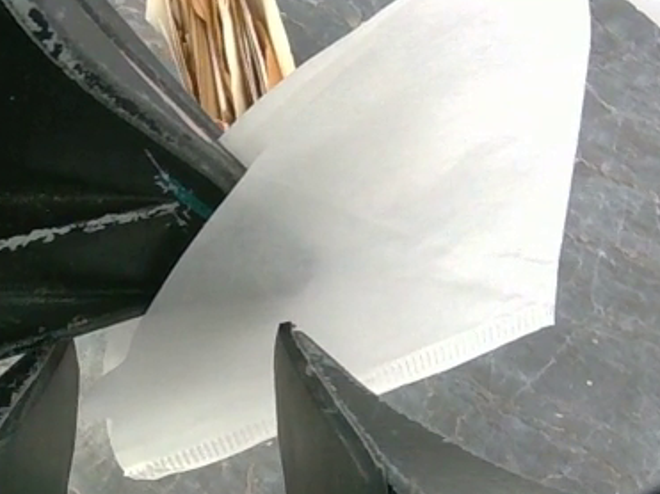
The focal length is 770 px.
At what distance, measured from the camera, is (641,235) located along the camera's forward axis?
0.52 meters

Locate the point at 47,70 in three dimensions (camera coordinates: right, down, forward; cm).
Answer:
(-3.7, -2.4, 9.8)

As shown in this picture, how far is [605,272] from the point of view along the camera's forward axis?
1.672 feet

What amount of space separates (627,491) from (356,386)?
40.1cm

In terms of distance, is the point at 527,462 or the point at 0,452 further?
the point at 527,462

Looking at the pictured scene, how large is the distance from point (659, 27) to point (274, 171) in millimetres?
521

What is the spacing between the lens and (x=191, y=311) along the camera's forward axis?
14.4cm

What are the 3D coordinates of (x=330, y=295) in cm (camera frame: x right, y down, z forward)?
(-0.1, 1.0, 15.7)

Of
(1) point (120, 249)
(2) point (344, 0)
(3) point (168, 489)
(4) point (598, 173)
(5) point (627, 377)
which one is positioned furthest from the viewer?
(2) point (344, 0)

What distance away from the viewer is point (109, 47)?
0.10m

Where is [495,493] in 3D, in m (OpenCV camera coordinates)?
(0.015, 0.023, 0.076)

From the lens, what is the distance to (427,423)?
46.7 centimetres

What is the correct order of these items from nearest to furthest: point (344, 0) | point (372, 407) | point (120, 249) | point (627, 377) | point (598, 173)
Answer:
1. point (372, 407)
2. point (120, 249)
3. point (627, 377)
4. point (598, 173)
5. point (344, 0)

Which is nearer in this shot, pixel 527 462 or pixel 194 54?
pixel 194 54

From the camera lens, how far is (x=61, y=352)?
12.3cm

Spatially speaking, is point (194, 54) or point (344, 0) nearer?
point (194, 54)

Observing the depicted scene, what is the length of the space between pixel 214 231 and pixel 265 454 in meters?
0.34

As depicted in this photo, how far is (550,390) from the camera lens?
48.0 centimetres

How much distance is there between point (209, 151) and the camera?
12.2 cm

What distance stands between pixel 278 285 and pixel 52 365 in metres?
0.05

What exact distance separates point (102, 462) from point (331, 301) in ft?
1.10

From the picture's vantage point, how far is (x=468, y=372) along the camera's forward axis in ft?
1.57

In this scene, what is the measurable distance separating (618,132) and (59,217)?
1.615 ft
